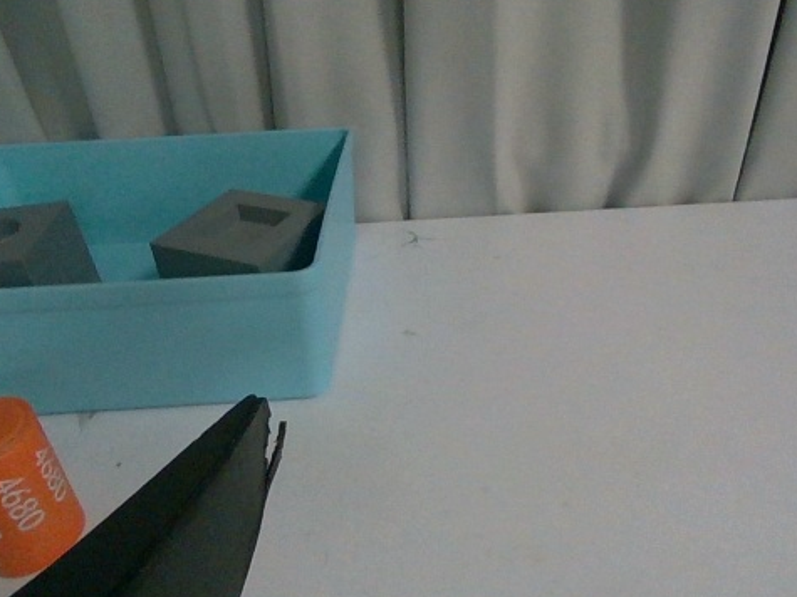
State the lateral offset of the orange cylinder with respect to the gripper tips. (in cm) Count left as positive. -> 22.1
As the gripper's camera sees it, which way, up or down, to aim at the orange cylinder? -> down
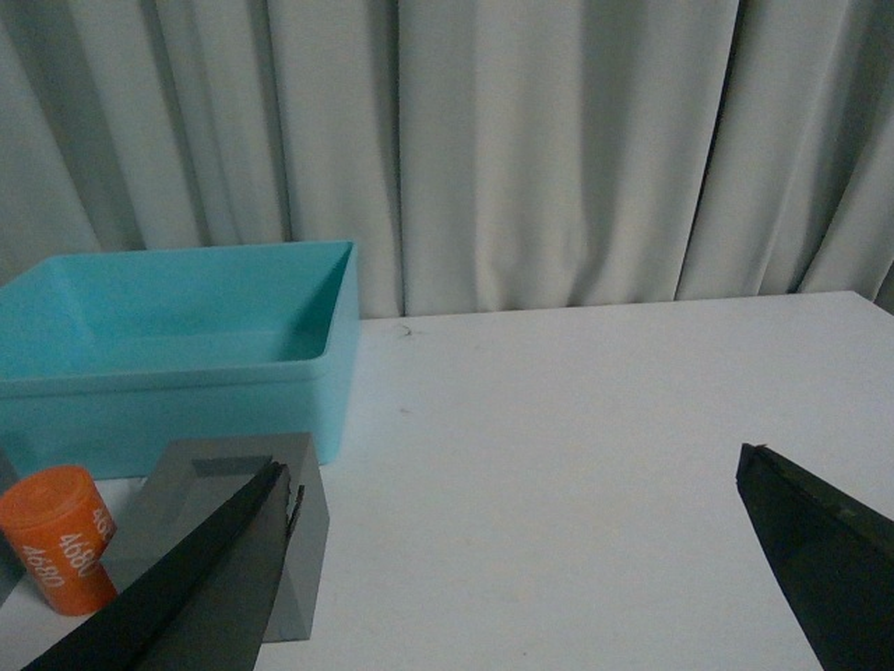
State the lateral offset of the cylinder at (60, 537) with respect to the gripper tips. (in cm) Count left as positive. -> 22.4
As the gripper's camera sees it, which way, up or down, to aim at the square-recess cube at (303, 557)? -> down
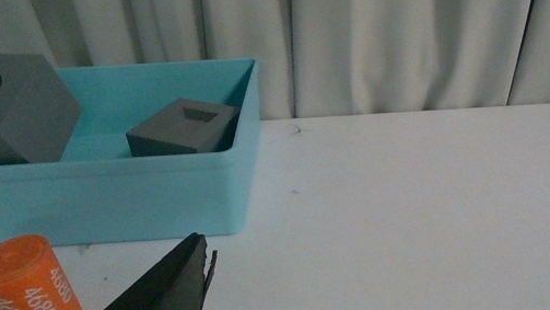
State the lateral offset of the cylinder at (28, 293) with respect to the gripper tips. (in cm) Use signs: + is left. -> 22.3
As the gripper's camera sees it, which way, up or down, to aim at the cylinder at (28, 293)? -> down
